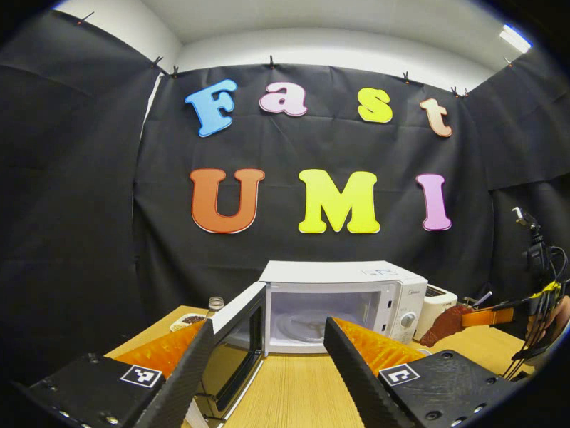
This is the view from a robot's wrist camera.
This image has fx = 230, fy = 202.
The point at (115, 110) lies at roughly 0.653 m from the camera.
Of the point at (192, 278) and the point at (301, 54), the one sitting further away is the point at (301, 54).
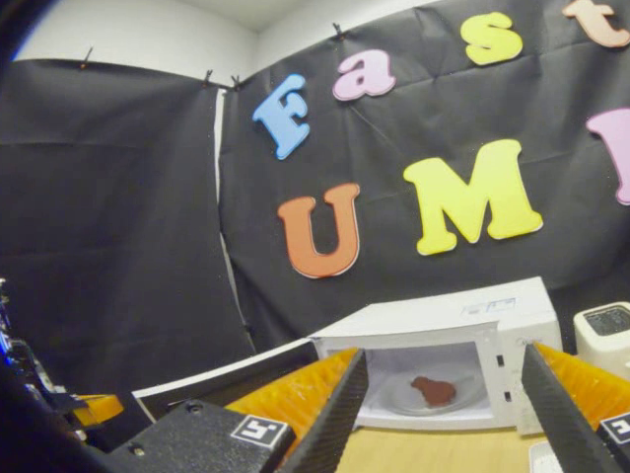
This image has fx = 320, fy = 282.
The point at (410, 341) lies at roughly 0.464 m from the camera.
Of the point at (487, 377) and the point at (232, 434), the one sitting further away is the point at (487, 377).
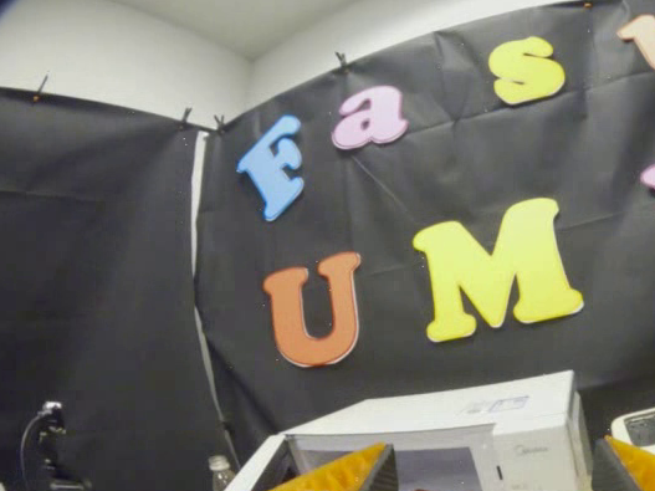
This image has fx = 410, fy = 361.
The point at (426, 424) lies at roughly 0.447 m from the camera.
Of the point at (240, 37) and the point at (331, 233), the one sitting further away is the point at (240, 37).
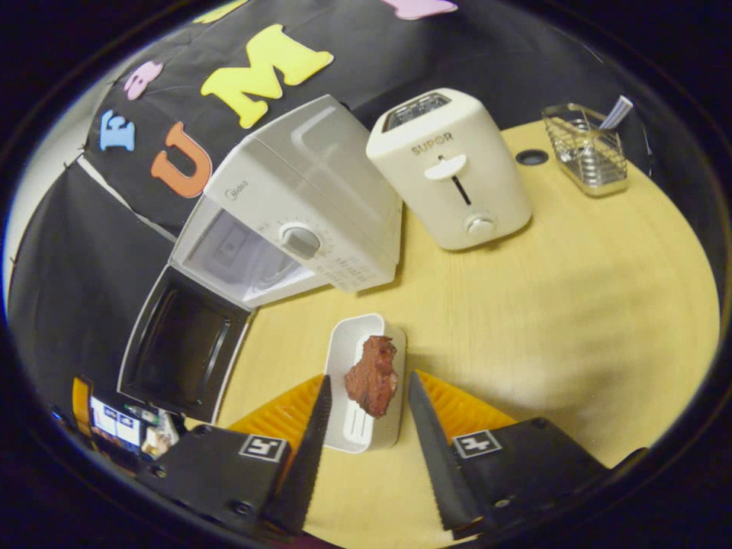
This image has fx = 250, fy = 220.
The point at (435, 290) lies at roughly 0.273 m from the camera.
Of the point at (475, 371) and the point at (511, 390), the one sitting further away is the point at (475, 371).
